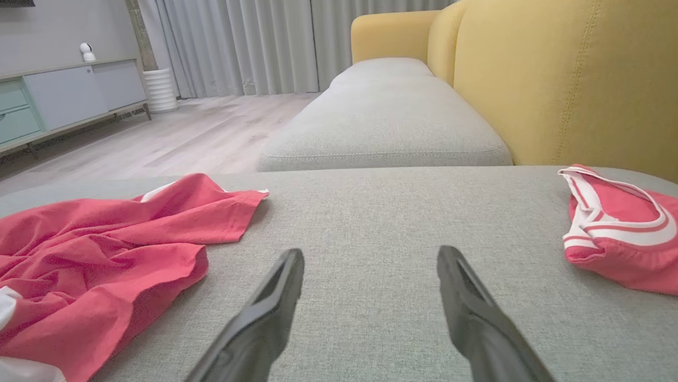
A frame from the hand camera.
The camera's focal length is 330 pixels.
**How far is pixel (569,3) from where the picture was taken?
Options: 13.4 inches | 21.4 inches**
21.4 inches

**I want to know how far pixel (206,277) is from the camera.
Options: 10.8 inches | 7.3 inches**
10.8 inches

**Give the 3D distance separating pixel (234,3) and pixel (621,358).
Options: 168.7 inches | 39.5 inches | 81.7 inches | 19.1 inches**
168.7 inches

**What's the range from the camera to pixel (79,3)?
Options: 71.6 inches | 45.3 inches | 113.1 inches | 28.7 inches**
113.1 inches

